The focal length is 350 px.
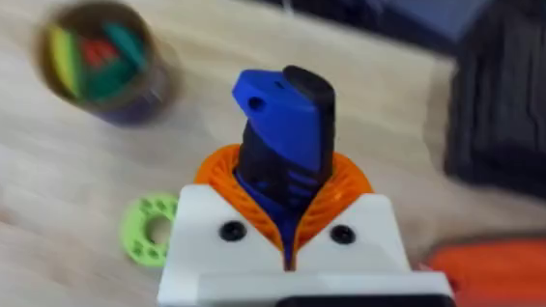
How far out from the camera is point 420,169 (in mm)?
499

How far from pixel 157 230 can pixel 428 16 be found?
153.6 cm

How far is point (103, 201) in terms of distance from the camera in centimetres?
47.8

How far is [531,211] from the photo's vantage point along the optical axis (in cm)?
48.8

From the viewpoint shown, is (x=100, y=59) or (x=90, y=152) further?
(x=90, y=152)

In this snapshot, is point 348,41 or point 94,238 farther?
point 348,41

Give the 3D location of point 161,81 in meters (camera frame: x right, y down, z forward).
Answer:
(-0.146, -0.095, 0.467)

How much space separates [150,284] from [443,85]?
0.500m

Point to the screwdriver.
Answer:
[286, 142]

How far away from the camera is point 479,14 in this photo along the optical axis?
1537mm

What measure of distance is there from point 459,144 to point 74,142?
51.9 cm

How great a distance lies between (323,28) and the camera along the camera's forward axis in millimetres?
544

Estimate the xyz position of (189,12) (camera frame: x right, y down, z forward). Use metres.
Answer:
(-0.128, -0.219, 0.541)

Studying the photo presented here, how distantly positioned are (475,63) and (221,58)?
1.175 ft

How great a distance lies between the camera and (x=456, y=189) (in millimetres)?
494

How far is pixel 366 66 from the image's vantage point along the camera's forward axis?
533mm

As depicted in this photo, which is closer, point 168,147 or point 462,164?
point 462,164

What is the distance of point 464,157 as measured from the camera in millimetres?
444
